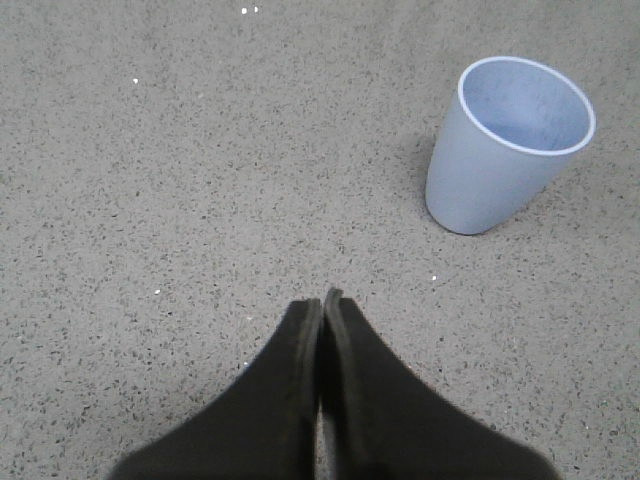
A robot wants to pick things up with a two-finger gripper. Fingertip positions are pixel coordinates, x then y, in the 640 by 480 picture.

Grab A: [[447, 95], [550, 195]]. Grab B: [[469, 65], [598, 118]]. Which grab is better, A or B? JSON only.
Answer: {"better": "A", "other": "slips"}

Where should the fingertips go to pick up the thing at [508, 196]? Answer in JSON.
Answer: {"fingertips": [[438, 103], [573, 174]]}

